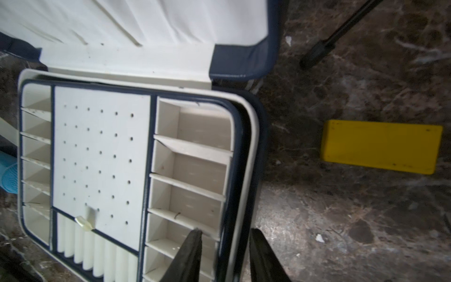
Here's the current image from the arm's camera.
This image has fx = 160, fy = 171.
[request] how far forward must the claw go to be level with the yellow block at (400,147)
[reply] Estimated 0.029 m.
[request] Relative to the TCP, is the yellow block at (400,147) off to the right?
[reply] yes
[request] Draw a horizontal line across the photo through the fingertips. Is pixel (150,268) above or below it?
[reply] In the photo, pixel (150,268) is below the fingertips.
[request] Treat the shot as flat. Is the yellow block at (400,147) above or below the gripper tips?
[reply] In the shot, the yellow block at (400,147) is above the gripper tips.
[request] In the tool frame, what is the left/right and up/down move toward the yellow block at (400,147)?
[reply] Move 0.114 m right and 0.041 m up.
